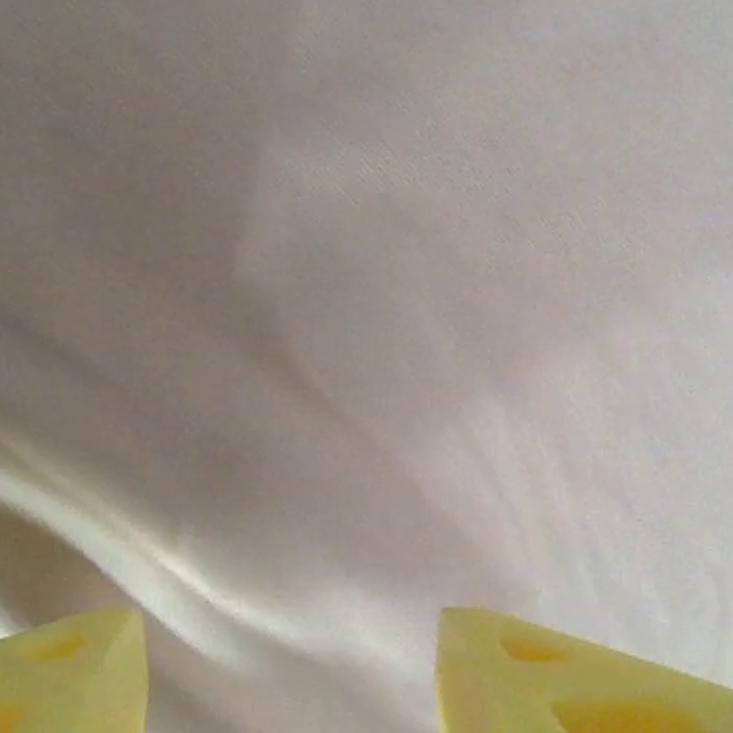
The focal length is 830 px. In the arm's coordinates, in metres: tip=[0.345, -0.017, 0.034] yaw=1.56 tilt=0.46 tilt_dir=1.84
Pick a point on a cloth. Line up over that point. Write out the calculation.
Cloth: at (298, 248)
Going straight down, the gripper lands at: (222, 558)
Offset right in the picture: about 0.011 m
Offset up in the picture: about 0.042 m
Picture right, in the arm's axes = (cos(yaw), sin(yaw)) = (cos(1.56), sin(1.56)) = (0.011, 1.000)
Picture up, in the arm's axes = (-sin(yaw), cos(yaw)) = (-1.000, 0.011)
Move = offset right * picture right + offset up * picture up = 0.011 * (0.011, 1.000) + 0.042 * (-1.000, 0.011) = (-0.042, 0.011) m
New position = tip + move = (0.345, -0.017) + (-0.042, 0.011) = (0.303, -0.006) m
Distance to move = sqrt((-0.042)^2 + 0.011^2) = 0.043 m
Lined up already (within 0.02 m)? 0.043 >= 0.02, so no
